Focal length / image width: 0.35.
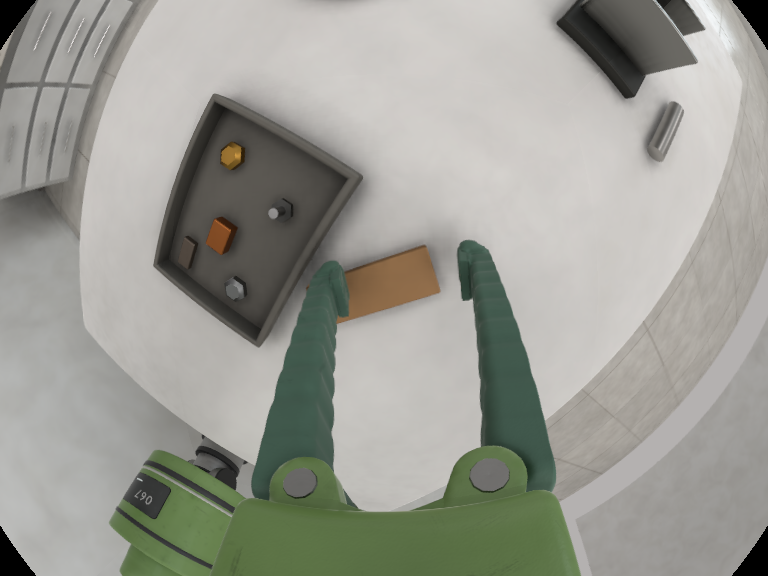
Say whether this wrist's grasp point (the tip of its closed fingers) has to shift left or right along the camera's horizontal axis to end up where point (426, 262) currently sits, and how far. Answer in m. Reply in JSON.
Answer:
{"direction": "right", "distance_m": 0.025}

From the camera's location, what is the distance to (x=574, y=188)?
0.738ft

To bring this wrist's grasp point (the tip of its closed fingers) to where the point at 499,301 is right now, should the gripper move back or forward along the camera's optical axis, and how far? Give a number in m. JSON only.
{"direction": "back", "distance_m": 0.105}

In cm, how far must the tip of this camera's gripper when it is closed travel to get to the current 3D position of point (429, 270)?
3.9

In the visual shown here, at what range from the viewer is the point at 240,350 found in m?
0.329

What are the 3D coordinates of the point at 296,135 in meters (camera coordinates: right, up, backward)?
(-0.078, 0.136, -0.209)

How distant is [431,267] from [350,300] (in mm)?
88

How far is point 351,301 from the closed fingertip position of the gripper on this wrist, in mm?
70

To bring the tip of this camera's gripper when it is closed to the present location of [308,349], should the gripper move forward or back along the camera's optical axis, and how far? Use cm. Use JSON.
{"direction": "back", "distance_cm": 11.4}

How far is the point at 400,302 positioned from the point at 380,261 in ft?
0.153

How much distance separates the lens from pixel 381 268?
0.855ft

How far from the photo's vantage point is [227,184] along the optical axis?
23.9 cm

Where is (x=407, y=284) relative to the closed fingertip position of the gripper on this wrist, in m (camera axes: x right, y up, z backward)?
(0.008, -0.009, -0.033)

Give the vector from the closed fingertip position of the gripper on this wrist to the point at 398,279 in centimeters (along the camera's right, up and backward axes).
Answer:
(-0.1, -0.4, -3.1)

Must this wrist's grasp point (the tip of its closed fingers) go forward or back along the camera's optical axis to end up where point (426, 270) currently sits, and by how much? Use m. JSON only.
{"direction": "forward", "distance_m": 0.026}

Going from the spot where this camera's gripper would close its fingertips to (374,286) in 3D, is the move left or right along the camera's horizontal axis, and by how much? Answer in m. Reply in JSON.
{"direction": "left", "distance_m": 0.025}

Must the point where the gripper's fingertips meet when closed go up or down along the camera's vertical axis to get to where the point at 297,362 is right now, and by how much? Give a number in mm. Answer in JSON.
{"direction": "down", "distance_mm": 45}

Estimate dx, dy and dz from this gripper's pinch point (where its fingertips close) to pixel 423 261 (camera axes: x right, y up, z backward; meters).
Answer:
(0.022, 0.013, -0.023)

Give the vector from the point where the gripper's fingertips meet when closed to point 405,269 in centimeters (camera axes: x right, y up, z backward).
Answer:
(0.5, 0.5, -2.7)

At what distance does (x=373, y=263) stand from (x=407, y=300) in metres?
0.051
